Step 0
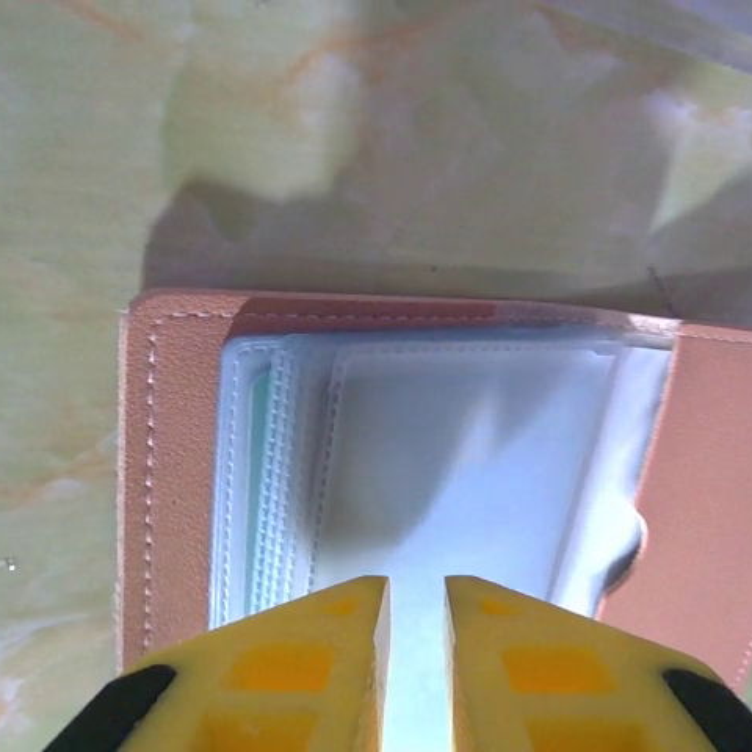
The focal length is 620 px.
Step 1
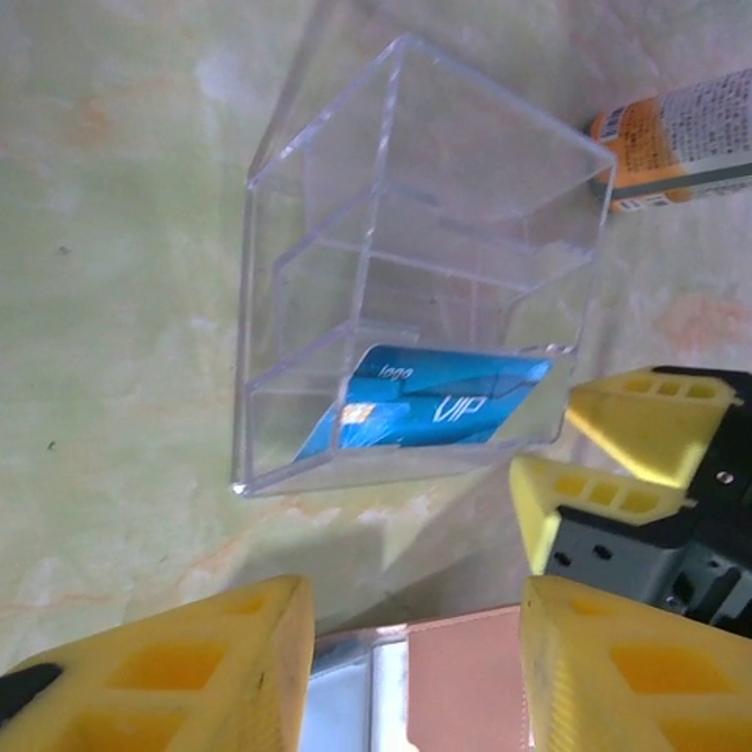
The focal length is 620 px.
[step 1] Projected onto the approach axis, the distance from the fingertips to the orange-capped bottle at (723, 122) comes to 22 cm.
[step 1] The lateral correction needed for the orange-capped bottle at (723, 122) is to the right.
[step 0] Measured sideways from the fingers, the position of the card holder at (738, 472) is 7 cm to the right.
